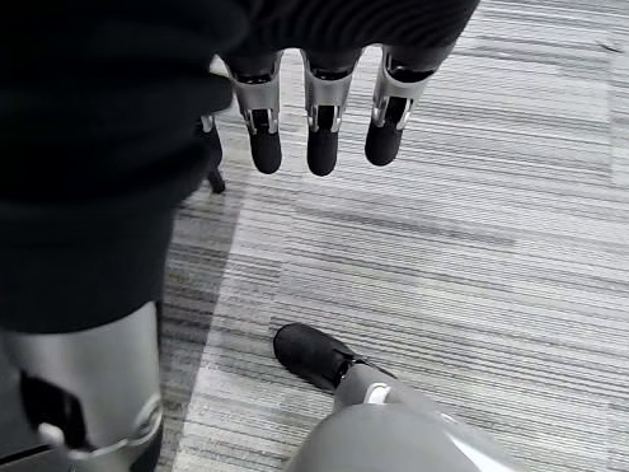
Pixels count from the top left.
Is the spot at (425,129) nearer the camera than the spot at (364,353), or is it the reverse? spot at (364,353)
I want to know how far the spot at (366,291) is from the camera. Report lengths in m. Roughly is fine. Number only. 0.57
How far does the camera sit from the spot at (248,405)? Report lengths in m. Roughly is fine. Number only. 0.53
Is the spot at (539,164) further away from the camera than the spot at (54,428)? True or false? true
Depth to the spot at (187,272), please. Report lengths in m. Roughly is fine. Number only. 0.59
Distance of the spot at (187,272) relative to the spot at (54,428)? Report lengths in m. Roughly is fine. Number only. 0.55
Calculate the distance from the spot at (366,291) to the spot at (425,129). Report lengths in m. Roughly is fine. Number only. 0.28
